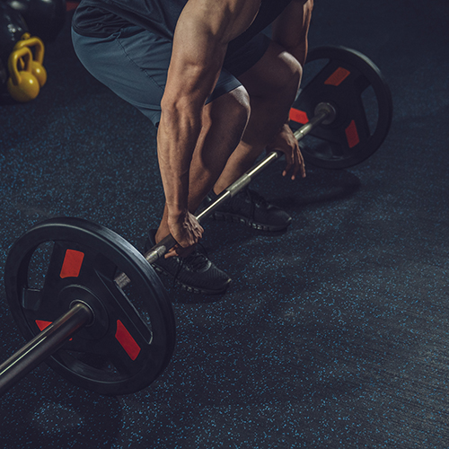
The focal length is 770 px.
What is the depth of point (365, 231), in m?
2.478
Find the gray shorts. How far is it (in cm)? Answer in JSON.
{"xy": [149, 66], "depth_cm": 199.2}
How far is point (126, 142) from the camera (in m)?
2.932
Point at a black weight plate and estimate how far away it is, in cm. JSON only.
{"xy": [92, 283], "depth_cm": 179.1}
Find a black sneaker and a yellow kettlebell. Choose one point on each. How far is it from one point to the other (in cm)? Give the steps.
Black sneaker: pixel (250, 211), depth: about 246.6 cm
Yellow kettlebell: pixel (22, 77), depth: about 308.6 cm
Offset in the image plane: about 104.8 cm
Depth offset = 308.6 - 246.6 = 62.0 cm
Straight-line distance = sqrt(offset in the image plane^2 + depth offset^2) = sqrt(104.8^2 + 62.0^2) = 121.8 cm
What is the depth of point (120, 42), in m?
2.009
